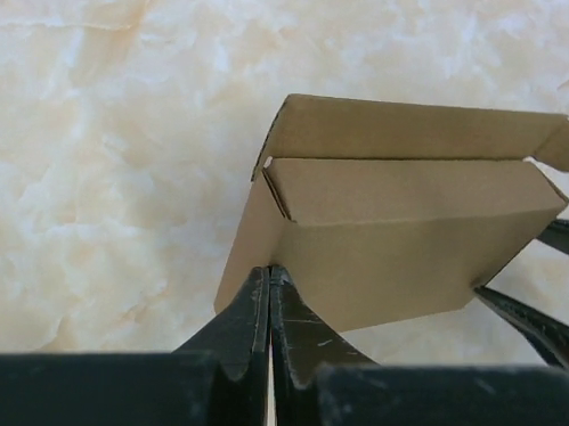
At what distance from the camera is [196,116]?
0.25 meters

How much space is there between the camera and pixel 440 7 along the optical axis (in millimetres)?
293

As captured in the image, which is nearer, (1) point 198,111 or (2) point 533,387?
(2) point 533,387

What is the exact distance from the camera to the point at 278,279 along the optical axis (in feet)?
0.42

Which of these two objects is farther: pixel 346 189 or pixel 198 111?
pixel 198 111

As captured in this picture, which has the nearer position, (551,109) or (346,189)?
(346,189)

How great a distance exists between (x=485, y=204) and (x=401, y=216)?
41 mm

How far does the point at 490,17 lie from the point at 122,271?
11.02 inches

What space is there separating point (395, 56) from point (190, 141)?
0.451 ft

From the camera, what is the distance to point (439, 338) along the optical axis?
248mm

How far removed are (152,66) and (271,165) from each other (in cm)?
14.9

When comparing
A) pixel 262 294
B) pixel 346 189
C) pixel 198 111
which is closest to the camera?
pixel 262 294

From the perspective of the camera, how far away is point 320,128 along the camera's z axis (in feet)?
0.48

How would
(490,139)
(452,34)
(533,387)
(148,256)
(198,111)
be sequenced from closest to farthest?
(533,387) < (490,139) < (148,256) < (198,111) < (452,34)

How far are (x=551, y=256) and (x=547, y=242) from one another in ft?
0.23

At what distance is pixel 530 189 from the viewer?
7.29 inches

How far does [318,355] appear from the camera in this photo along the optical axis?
77 millimetres

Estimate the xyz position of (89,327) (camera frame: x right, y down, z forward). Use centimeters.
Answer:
(-9.9, 5.8, 22.0)

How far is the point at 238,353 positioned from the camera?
0.08 metres

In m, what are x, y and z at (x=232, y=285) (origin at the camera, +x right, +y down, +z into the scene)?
(-0.021, 0.029, 0.178)

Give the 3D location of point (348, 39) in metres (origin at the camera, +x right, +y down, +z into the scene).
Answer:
(0.039, -0.107, 0.277)

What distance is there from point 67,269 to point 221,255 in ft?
0.26

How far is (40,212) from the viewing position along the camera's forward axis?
0.23 metres
